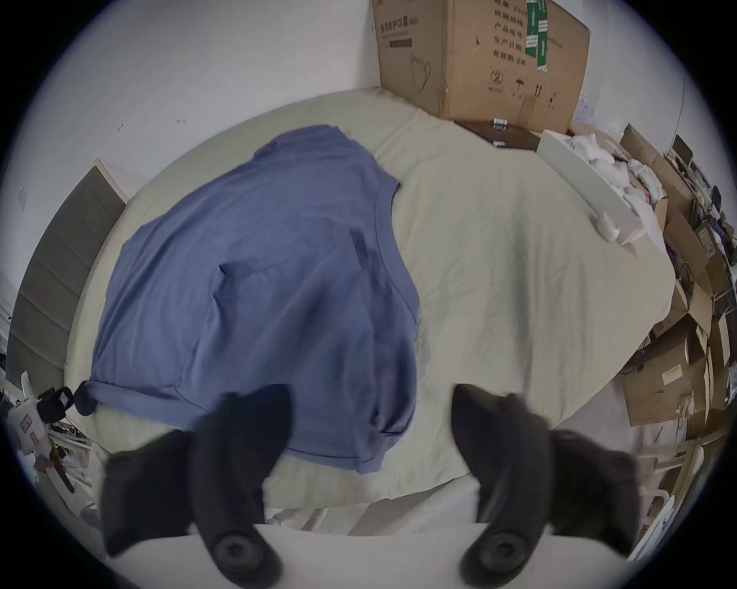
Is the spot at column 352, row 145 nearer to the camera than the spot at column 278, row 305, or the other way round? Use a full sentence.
Of the spot at column 352, row 145 and the spot at column 278, row 305, the one nearer the lens is the spot at column 278, row 305.
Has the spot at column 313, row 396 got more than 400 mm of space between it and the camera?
No
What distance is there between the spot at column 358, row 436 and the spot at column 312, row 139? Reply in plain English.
Straight-line distance, the spot at column 358, row 436 to the spot at column 312, row 139: 480 mm.
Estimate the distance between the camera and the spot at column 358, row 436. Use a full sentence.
The spot at column 358, row 436 sits 138 mm from the camera.
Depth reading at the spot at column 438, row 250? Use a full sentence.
Looking through the camera, the spot at column 438, row 250 is about 217 mm away.
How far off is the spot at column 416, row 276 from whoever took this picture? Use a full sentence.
From where the picture was taken, the spot at column 416, row 276 is about 206 mm away.
